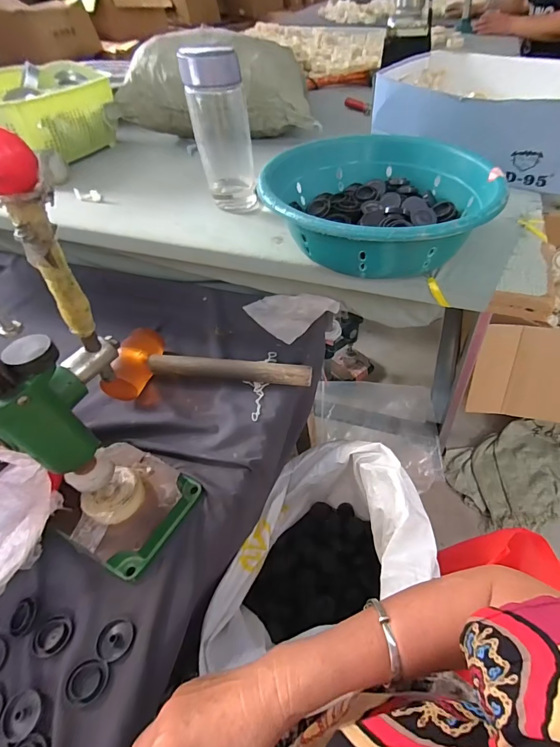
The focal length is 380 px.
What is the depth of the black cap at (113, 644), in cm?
36.2
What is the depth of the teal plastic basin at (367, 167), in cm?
43.8
